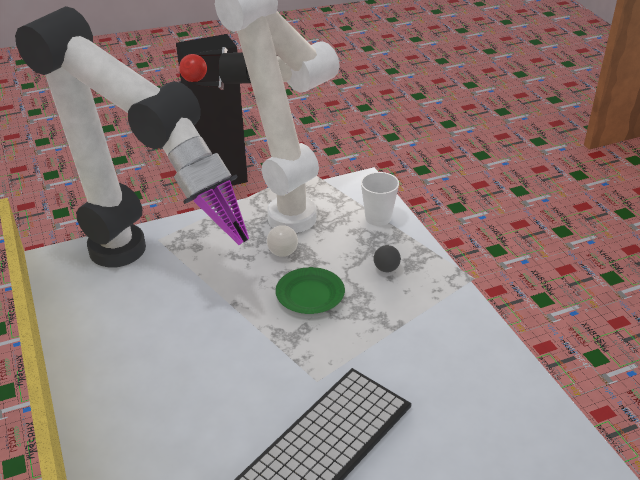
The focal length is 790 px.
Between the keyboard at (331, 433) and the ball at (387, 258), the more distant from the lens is the ball.
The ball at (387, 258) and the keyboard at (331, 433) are 0.43 m apart.
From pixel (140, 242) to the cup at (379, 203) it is 0.52 m.
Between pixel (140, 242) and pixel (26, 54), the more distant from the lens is pixel (140, 242).
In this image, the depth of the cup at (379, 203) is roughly 1.73 m.
